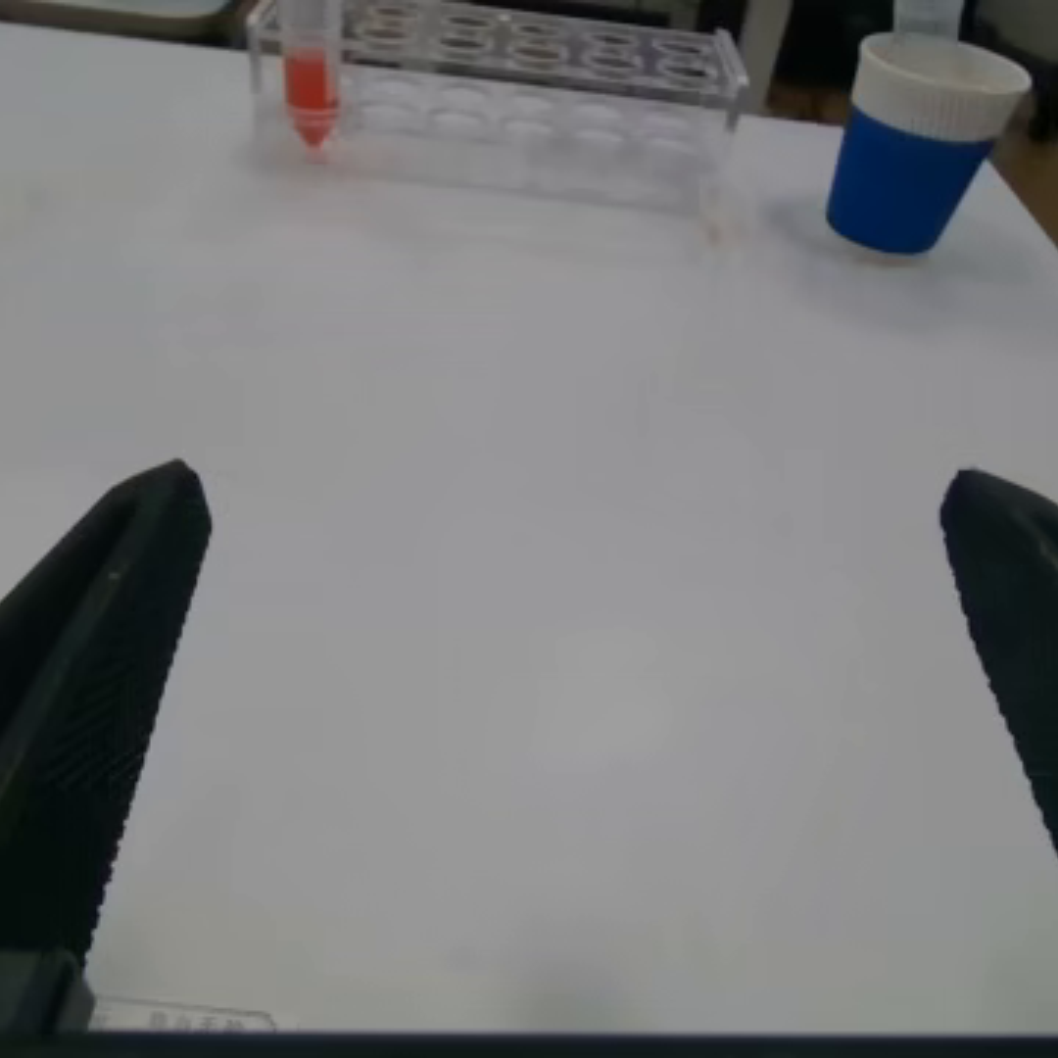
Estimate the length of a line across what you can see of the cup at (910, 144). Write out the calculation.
Physical size ~ 6.4 cm
Edges: (846, 130), (981, 160)
Size in pixels = sqrt((981 - 846)**2 + (160 - 130)**2) = 138 px
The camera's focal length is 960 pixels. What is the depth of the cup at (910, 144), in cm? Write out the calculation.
Distance from the camera = focal length * physical size / size in pixels = 960 * 6.4 / 138 = 44.5 cm
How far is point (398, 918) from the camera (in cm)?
22.7
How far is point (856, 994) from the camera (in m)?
0.224
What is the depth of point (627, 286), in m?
0.450
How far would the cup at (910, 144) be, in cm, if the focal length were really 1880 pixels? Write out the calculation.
Distance from the camera = focal length * physical size / size in pixels = 1880 * 6.4 / 138 = 87.2 cm
